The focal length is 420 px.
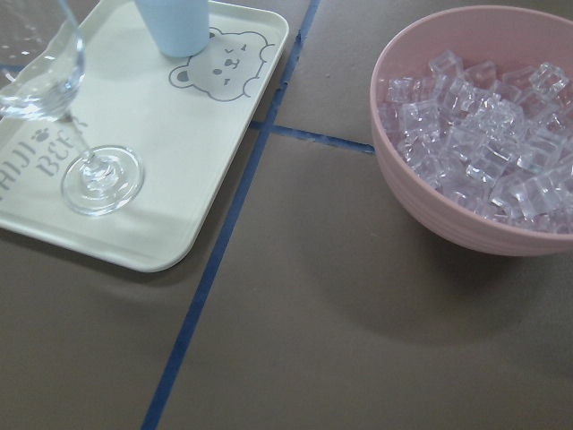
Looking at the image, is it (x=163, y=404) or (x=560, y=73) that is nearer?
(x=163, y=404)

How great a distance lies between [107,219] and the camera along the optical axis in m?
0.35

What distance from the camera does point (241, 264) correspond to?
326 mm

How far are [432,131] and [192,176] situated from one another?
201 millimetres

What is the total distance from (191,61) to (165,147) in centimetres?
11.2

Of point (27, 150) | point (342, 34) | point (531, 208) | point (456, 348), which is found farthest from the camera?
point (342, 34)

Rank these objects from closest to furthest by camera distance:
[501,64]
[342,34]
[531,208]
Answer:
[531,208]
[501,64]
[342,34]

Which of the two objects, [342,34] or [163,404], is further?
[342,34]

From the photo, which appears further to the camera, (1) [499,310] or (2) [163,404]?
(1) [499,310]

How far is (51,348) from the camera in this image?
0.30m

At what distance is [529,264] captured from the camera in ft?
1.06

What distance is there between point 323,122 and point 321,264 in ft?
0.48

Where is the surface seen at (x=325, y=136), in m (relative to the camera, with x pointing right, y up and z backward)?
(0.036, 0.075, -0.388)

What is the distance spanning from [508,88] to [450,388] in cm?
23.8

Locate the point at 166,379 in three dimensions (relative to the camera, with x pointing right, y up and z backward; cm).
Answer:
(-8.3, -11.1, -28.6)

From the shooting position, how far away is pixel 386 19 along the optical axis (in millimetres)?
468

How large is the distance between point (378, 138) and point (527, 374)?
0.19m

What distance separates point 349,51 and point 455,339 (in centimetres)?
30.6

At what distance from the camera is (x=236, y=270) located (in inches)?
12.74

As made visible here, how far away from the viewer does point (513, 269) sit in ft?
1.06

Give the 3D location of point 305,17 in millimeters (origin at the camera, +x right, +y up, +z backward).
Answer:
(21, 227, -472)

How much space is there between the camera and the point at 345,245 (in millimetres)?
334

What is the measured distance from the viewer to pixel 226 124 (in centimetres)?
39.3
